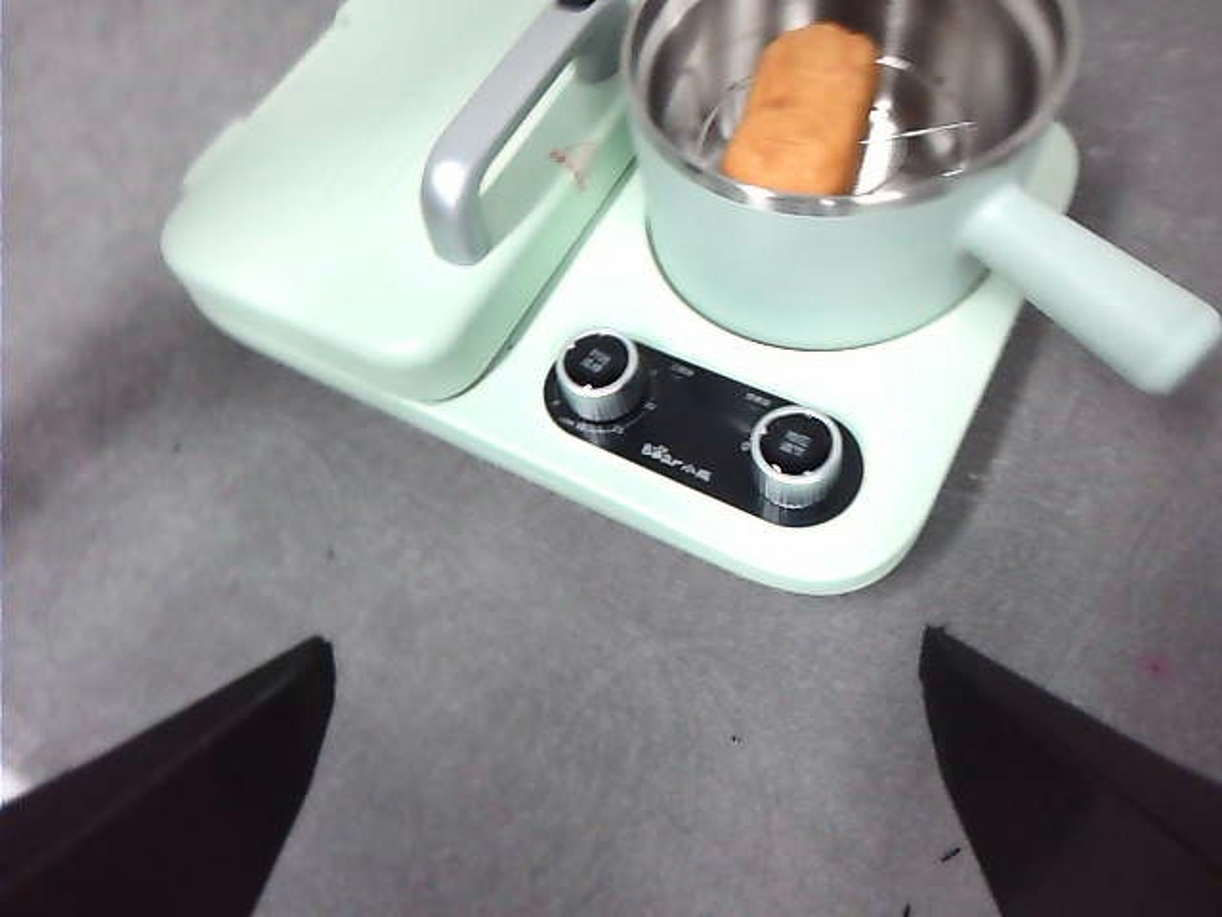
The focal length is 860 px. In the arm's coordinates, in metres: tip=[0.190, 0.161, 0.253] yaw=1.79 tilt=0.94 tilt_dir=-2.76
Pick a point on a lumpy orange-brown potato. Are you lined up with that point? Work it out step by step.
Lumpy orange-brown potato: pixel (795, 144)
Spot straight below the gripper: (755, 866)
Gap right in the image ~ 0.039 m
Gap up in the image ~ 0.206 m
Image right, in the arm's axes = (cos(yaw), sin(yaw)) = (cos(1.79), sin(1.79)) = (-0.217, 0.976)
Image up, in the arm's axes = (-sin(yaw), cos(yaw)) = (-0.976, -0.217)
Move = gap right * image right + gap up * image up = 0.039 * (-0.217, 0.976) + 0.206 * (-0.976, -0.217) = (-0.210, -0.007) m
Target = tip + move = (0.190, 0.161) + (-0.210, -0.007) = (-0.020, 0.154) m
Length of the move = sqrt((-0.210)**2 + (-0.007)**2) = 0.210 m
Lined up (within 0.02 m)? 0.210 >= 0.02, so no
